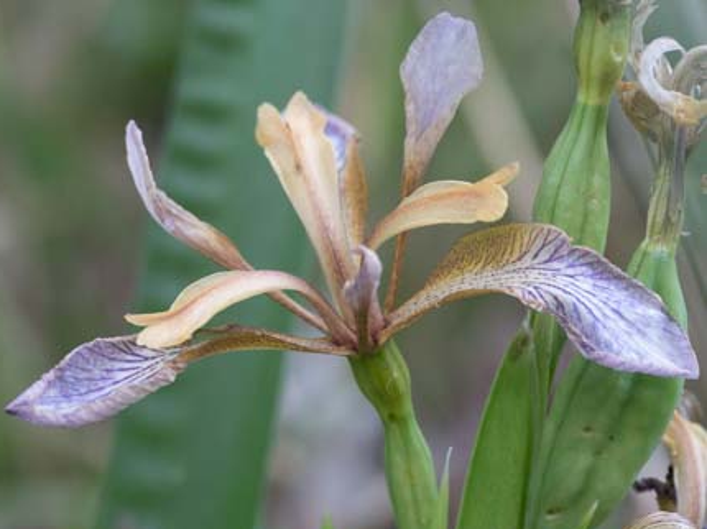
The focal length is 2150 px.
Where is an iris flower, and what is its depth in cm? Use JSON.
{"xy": [357, 260], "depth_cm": 23.2}
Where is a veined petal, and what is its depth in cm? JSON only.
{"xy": [135, 373], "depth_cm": 21.5}
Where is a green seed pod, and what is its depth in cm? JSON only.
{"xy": [610, 398], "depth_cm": 22.2}
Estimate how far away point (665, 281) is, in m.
0.219
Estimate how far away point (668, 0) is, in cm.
26.8
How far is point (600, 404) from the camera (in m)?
0.222
